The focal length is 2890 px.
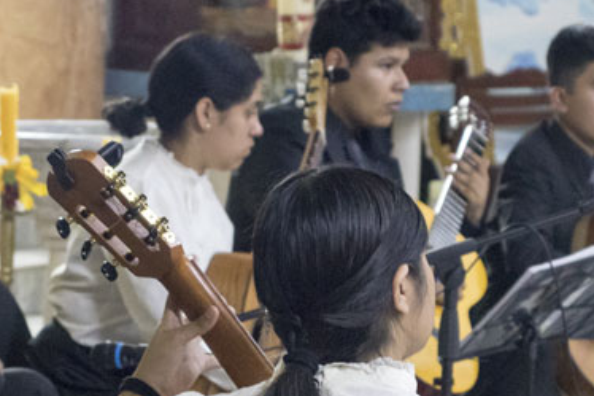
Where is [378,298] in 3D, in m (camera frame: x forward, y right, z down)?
(3.07, 0.09, 0.11)

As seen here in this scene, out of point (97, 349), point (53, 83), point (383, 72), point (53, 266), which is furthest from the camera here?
point (53, 83)

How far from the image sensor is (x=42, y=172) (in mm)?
10262

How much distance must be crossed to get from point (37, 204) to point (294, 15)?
1993 mm

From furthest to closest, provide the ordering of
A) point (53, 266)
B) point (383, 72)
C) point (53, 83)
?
point (53, 83), point (53, 266), point (383, 72)

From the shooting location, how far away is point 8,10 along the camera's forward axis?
11.5m

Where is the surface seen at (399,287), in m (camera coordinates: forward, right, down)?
(3.08, 0.11, 0.09)

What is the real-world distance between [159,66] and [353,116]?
96cm

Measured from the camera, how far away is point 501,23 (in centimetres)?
1315

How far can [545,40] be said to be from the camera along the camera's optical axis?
13430 mm

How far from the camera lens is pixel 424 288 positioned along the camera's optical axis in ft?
10.4

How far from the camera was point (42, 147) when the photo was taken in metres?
9.85

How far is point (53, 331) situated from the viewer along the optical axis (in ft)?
21.9

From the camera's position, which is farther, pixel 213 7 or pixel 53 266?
pixel 213 7

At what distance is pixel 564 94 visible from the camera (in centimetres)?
813

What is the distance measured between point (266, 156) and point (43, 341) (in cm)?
84

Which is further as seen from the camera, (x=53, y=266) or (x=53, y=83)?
(x=53, y=83)

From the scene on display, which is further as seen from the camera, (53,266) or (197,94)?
(53,266)

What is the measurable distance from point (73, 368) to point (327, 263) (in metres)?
3.62

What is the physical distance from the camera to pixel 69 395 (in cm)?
660

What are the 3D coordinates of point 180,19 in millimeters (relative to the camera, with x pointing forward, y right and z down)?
(13246, -532, -811)

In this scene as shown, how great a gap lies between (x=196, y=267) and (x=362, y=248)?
0.80 metres

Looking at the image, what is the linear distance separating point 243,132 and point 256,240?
139 inches
